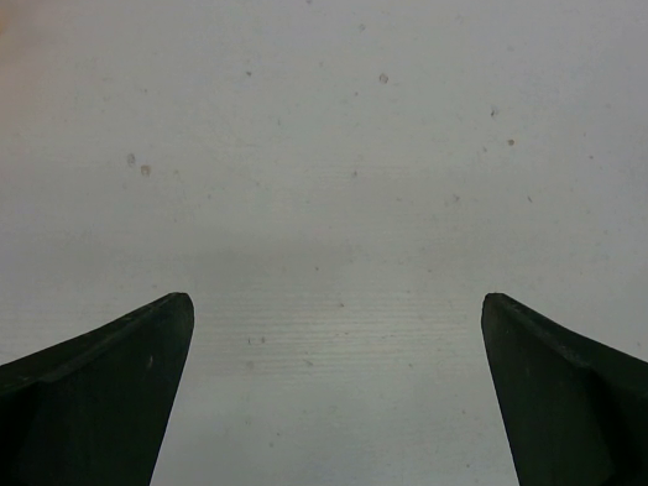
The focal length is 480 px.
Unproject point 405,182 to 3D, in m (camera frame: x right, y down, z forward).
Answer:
(0.057, -0.043, 0.336)

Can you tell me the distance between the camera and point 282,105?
33.9 cm

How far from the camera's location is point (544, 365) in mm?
100

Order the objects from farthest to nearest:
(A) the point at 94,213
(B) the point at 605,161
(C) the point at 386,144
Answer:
(B) the point at 605,161, (C) the point at 386,144, (A) the point at 94,213

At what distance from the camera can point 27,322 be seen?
0.900 ft

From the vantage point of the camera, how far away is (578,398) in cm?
8.5

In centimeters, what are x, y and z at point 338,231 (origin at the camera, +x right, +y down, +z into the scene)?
(1.0, -0.7, 31.7)

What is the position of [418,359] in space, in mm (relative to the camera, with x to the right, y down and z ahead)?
(60, 74, 301)

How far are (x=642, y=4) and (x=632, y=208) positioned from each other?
0.715 ft

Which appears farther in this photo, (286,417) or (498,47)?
(498,47)

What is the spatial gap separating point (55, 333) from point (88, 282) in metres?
0.032

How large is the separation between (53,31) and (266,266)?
0.210 m

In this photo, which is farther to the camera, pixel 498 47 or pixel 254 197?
pixel 498 47

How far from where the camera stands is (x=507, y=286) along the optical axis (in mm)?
326

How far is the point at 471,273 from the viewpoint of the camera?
32.4 cm

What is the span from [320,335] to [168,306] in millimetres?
171

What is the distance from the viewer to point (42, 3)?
1.092 feet

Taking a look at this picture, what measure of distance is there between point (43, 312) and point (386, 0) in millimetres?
327

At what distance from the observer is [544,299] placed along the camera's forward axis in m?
0.328

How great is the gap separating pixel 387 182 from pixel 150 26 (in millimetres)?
196

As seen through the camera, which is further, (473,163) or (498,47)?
(498,47)

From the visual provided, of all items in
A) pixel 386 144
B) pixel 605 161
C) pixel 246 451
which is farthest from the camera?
pixel 605 161

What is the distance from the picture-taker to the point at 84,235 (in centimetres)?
29.2
